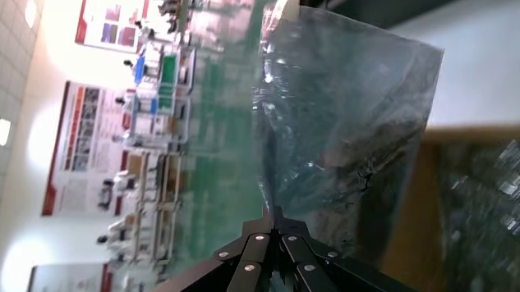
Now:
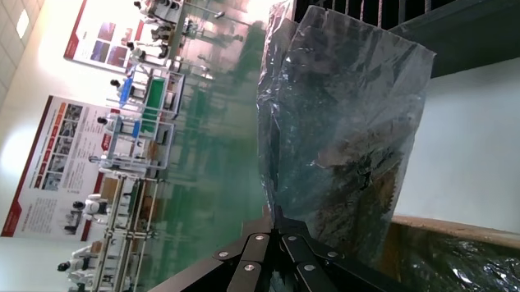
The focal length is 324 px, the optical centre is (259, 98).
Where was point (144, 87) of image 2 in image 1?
[156, 64]
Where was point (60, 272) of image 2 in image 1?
[99, 244]
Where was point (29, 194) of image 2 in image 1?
[61, 177]
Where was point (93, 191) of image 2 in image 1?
[120, 169]
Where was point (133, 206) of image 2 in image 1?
[160, 180]
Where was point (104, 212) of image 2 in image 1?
[133, 188]
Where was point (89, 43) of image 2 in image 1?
[98, 26]
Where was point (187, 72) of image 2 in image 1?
[198, 46]
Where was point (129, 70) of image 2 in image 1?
[140, 49]
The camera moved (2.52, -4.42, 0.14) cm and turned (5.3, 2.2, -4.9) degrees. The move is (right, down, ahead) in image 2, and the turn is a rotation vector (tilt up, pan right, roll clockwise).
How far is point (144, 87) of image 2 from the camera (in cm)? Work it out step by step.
Same point in image 1: (156, 64)
Lens distortion: small
Corrected for the turn = (156, 64) rotated by (-5.3, -2.2, 4.9) degrees = (145, 85)
Disparity in y = 85 - 87 = -2 px, too small to triangulate
Depth ~ 621.9 cm
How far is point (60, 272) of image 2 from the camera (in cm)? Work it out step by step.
Same point in image 1: (99, 244)
Lens distortion: small
Corrected for the turn = (99, 244) rotated by (-5.3, -2.2, 4.9) degrees = (61, 269)
Disparity in y = 269 - 272 = -3 px, too small to triangulate
Depth ~ 574.3 cm
